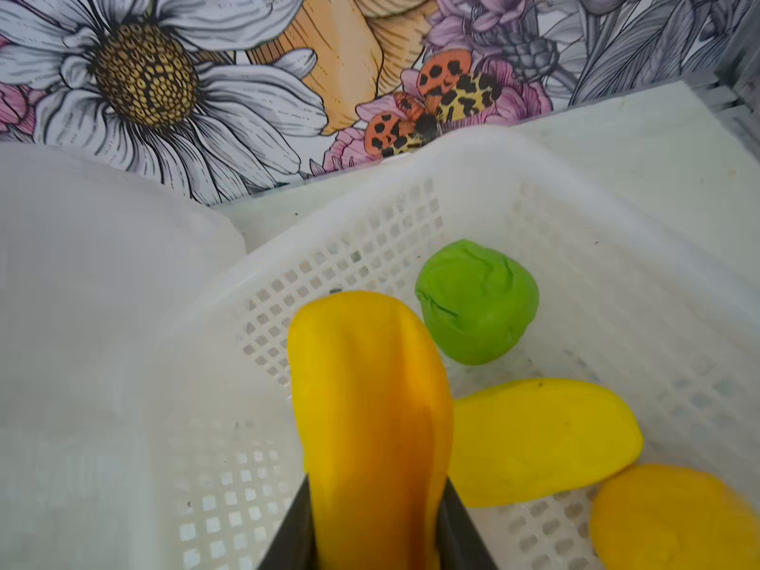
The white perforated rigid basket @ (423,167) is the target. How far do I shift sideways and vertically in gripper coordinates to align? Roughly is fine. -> right 1 inch and up 3 inches
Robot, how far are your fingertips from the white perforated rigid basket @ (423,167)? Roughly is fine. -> 7 inches
